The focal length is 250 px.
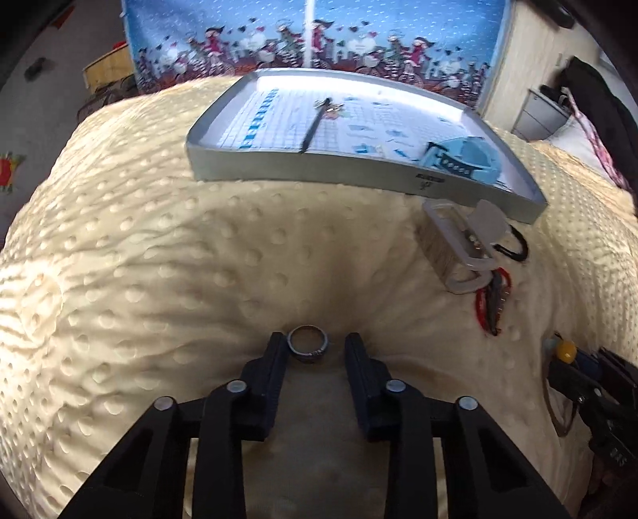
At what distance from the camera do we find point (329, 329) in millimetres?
123

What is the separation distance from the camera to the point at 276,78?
0.273 meters

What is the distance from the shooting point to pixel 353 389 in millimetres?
85

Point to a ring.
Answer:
(307, 343)

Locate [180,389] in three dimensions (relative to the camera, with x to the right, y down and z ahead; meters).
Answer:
(-0.056, 0.046, 0.083)

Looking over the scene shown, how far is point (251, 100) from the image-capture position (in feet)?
0.824

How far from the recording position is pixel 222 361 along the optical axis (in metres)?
0.098

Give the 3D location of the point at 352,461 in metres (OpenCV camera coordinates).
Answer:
(0.015, 0.073, 0.077)

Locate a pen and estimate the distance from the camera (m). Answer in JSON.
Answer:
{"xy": [315, 125], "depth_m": 0.221}

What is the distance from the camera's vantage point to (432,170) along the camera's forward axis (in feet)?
0.495

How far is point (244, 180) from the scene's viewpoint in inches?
6.51

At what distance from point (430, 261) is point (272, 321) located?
0.105m

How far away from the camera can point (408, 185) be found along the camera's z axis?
0.549 feet

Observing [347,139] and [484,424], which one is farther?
[347,139]

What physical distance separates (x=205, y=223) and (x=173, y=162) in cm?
8.9

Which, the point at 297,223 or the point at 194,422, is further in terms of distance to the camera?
the point at 297,223

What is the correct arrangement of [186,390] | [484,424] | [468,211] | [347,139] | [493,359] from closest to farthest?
[484,424] < [186,390] < [493,359] < [468,211] < [347,139]

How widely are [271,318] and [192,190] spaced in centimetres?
11.2

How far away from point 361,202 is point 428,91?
307 millimetres
